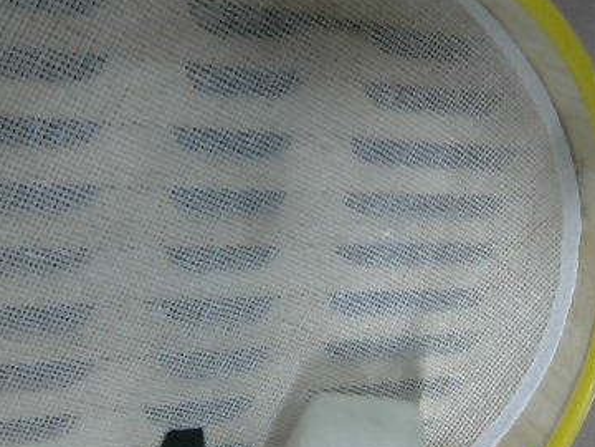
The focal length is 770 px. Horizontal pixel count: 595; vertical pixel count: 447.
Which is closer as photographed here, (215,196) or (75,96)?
(75,96)

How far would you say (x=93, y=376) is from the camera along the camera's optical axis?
0.21 m

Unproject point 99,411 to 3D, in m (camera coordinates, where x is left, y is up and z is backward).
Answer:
(0.054, -0.052, -0.219)

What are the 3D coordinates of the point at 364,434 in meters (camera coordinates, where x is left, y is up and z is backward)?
(-0.020, -0.063, -0.232)

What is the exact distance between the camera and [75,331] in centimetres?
20.9

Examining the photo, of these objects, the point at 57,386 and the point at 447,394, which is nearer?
the point at 57,386

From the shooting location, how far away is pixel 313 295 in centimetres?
23.2

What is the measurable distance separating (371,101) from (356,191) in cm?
2.7

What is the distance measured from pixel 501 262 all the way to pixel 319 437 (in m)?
0.08

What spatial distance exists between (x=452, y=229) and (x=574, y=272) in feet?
0.14

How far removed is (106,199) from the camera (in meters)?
0.20

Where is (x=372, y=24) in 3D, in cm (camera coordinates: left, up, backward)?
(-2.0, 5.3, -20.2)

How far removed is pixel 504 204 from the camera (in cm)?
23.6

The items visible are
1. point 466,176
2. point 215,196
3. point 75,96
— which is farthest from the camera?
point 466,176

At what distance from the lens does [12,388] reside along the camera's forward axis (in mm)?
207

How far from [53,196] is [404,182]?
98mm

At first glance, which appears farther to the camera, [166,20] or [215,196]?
[215,196]

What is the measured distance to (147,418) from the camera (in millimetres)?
225

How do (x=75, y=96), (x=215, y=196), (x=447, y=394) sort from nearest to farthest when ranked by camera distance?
(x=75, y=96)
(x=215, y=196)
(x=447, y=394)

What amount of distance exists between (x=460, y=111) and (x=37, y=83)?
0.376 ft

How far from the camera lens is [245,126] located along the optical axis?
206 millimetres

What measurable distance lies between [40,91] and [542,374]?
175mm

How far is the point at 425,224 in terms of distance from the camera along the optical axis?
0.771ft
